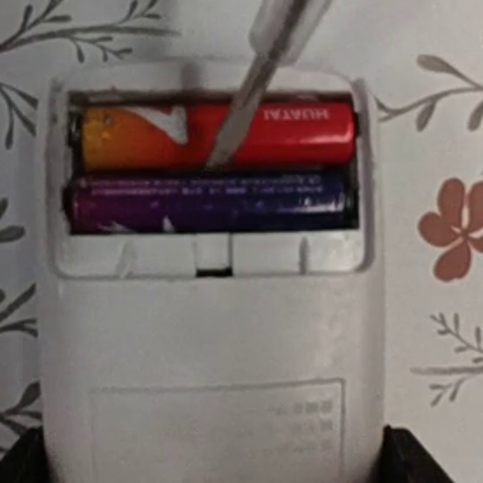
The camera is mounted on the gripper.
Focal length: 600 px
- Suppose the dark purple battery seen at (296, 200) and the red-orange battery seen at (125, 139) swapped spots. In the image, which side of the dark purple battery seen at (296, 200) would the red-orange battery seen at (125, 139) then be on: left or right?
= right
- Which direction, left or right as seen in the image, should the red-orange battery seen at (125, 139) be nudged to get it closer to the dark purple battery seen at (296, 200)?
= right
